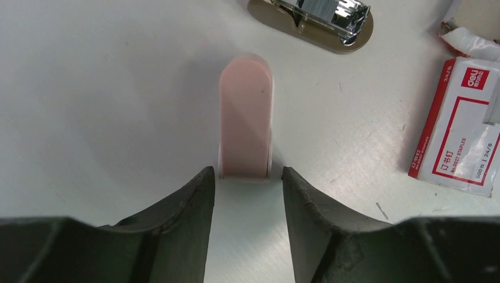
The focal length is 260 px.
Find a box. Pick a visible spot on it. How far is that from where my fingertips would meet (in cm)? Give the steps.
Where the fingertips would meet: at (248, 173), depth ≈ 14.9 cm
Box: at (455, 162), depth ≈ 13.3 cm
Forward = object depth - fingertip depth = 13.3 - 14.9 = -1.6 cm
Right of the fingertips ≈ 11.0 cm
Down from the fingertips ≈ -0.7 cm
Straight-line distance = √(forward² + right² + down²) = √((-1.6)² + 11.0² + (-0.7)²) = 11.1 cm
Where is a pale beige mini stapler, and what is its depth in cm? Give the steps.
Pixel: (330, 23)
Opposite edges: (270, 26), (372, 26)
Span in the image = 372 - 270 = 102 px
Actual span ≈ 5.4 cm
Distance from the camera = focal length · actual span / span in the image = 260 · 5.4 / 102 = 13.8 cm
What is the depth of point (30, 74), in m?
0.150
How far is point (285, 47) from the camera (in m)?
0.144
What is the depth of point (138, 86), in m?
0.149
